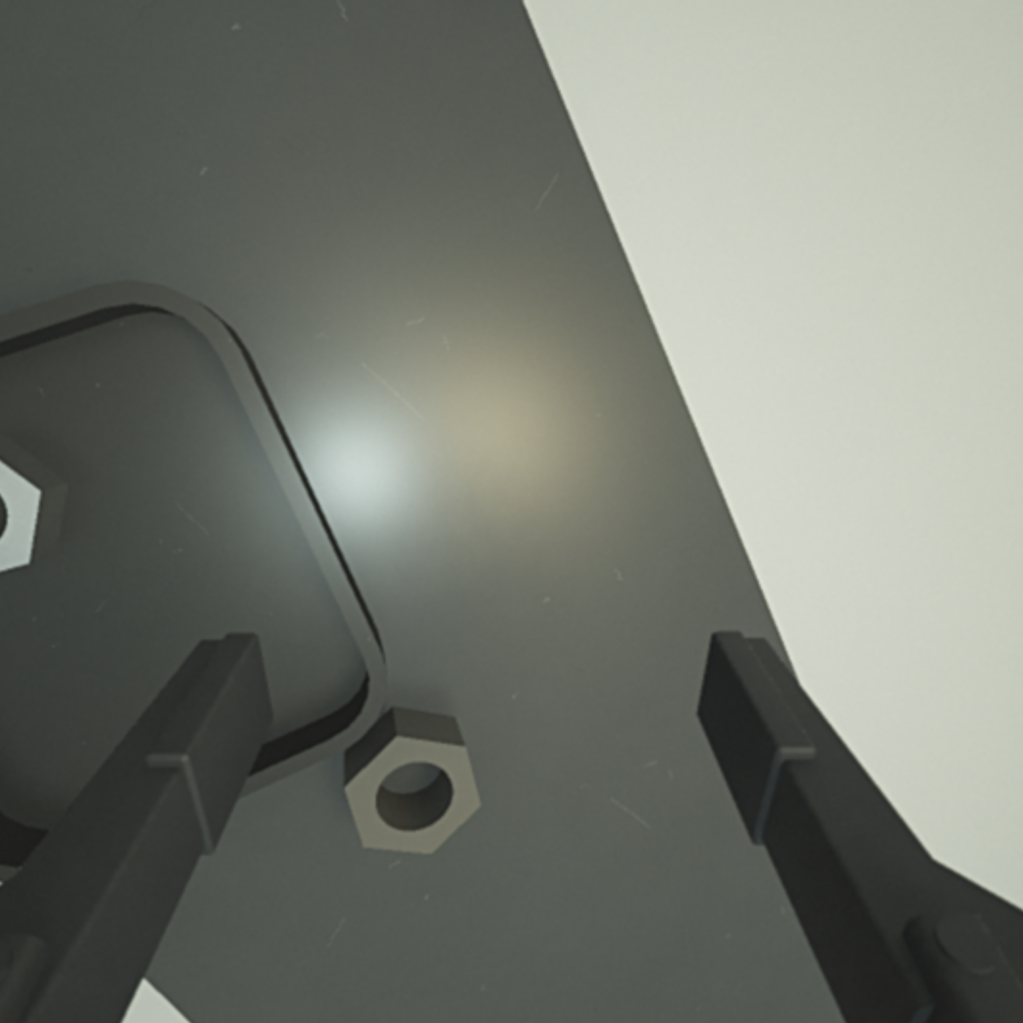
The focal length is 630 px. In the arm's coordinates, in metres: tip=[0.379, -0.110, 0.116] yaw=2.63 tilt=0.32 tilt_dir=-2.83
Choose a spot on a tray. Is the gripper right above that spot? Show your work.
Tray: at (147, 553)
Spot straight below the gripper: (417, 541)
Offset right in the picture ≈ -0.076 m
Offset up in the picture ≈ 0.001 m
Picture right, in the arm's axes = (cos(yaw), sin(yaw)) = (cos(2.63), sin(2.63)) = (-0.872, 0.490)
Picture up, in the arm's axes = (-sin(yaw), cos(yaw)) = (-0.490, -0.872)
Move = offset right × picture right + offset up × picture up = -0.076 × (-0.872, 0.490) + 0.001 × (-0.490, -0.872) = (0.066, -0.038) m
Goal = tip + move = (0.379, -0.110) + (0.066, -0.038) = (0.445, -0.148) m
Distance to move = √(0.066² + (-0.038)²) = 0.076 m
Lined up (within 0.02 m)? 0.076 ≥ 0.02, so no
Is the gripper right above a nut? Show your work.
Nut: at (413, 810)
Spot straight below the gripper: (417, 541)
Offset right in the picture ≈ -0.005 m
Offset up in the picture ≈ -0.090 m
Picture right, in the arm's axes = (cos(yaw), sin(yaw)) = (cos(2.63), sin(2.63)) = (-0.872, 0.490)
Picture up, in the arm's axes = (-sin(yaw), cos(yaw)) = (-0.490, -0.872)
Move = offset right × picture right + offset up × picture up = -0.005 × (-0.872, 0.490) + (-0.090) × (-0.490, -0.872) = (0.048, 0.076) m
Goal = tip + move = (0.379, -0.110) + (0.048, 0.076) = (0.427, -0.034) m
Distance to move = √(0.048² + 0.076²) = 0.090 m
Lined up (within 0.02 m)? 0.090 ≥ 0.02, so no
